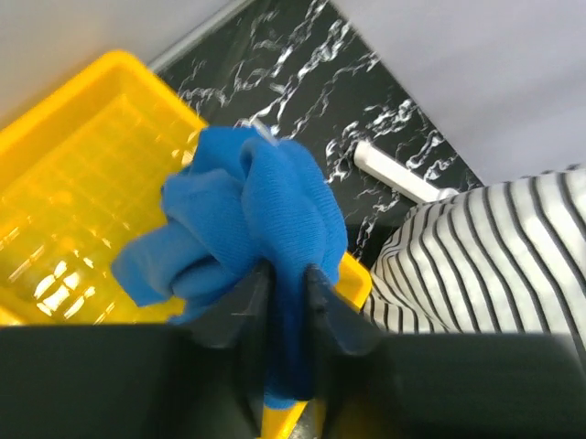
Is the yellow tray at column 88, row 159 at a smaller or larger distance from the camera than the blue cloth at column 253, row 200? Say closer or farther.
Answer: farther
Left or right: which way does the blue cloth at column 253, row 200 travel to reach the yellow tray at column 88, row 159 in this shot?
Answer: left
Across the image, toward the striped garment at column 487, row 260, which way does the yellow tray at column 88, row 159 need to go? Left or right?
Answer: right
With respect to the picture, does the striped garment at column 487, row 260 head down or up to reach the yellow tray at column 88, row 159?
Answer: up
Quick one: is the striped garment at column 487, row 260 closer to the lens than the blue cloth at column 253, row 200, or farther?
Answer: farther
